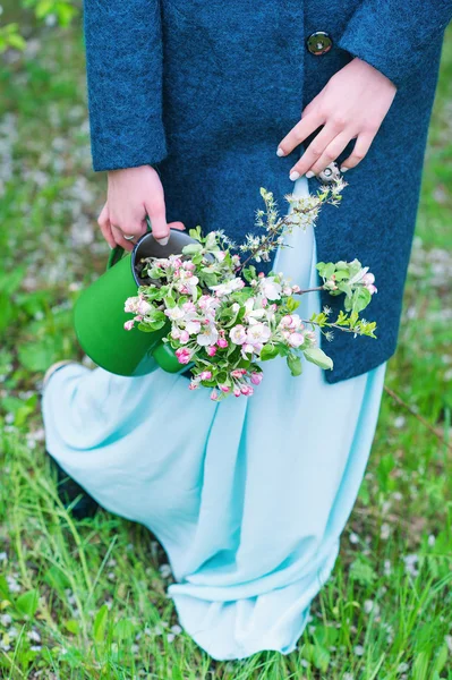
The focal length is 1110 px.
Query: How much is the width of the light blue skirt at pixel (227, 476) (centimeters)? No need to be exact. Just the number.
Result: 38
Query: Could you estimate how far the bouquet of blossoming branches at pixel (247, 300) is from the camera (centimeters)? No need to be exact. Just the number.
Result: 115
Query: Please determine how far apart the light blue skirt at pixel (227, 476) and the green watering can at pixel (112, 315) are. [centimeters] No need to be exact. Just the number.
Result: 29
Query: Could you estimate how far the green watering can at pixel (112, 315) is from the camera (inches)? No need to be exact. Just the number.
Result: 52
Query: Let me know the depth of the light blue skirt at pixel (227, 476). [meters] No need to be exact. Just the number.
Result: 1.46
